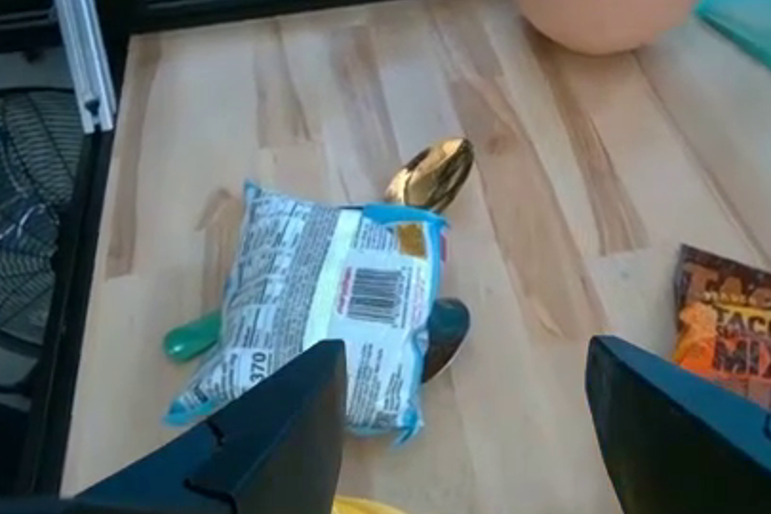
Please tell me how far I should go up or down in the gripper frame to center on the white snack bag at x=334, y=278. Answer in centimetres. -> down by 5 cm
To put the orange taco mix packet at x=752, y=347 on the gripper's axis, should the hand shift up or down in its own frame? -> down
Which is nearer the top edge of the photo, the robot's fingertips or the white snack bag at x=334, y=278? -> the white snack bag at x=334, y=278
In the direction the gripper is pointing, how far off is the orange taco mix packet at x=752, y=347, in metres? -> about 0.16 m
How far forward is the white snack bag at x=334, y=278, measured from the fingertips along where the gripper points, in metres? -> about 0.16 m
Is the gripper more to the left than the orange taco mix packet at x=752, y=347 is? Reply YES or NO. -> YES
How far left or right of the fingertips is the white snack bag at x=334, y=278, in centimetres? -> left by 5 cm
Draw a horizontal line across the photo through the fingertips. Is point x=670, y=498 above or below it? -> below
